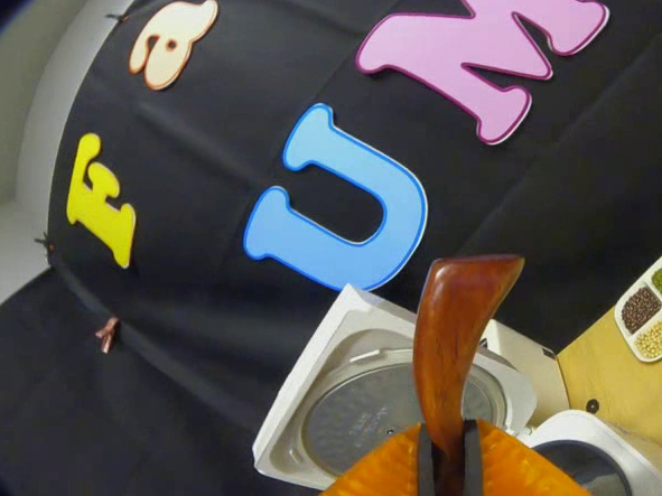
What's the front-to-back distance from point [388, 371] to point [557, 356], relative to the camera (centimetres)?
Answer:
26.4 cm
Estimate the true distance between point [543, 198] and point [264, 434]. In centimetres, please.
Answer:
54.1 cm
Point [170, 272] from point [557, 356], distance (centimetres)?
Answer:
80.5 cm
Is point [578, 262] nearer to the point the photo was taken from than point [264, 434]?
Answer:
no
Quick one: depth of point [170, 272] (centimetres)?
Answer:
72.9 cm
